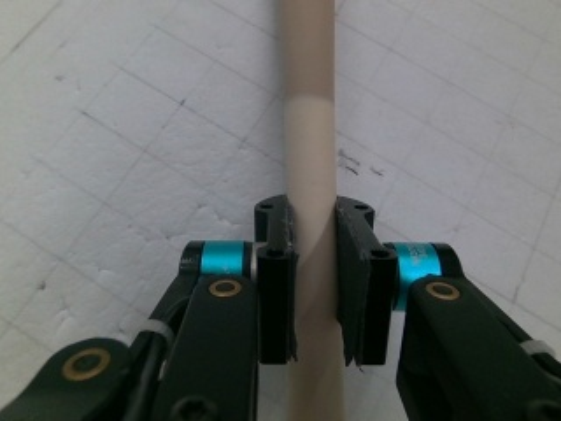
So how far away from us is pixel (x=421, y=400) in this picture? Answer in mm.
It's about 71 millimetres away.
Depth-wise, pixel (x=388, y=288) or pixel (x=227, y=44): which comes first?
Pixel (x=388, y=288).
Depth to pixel (x=323, y=404), please. Answer in mm.
The camera is 86 millimetres from pixel (x=323, y=404).
Could you work out the distance between pixel (x=504, y=285) and pixel (x=227, y=44)? Answer in mm.
I'd say 119 millimetres.
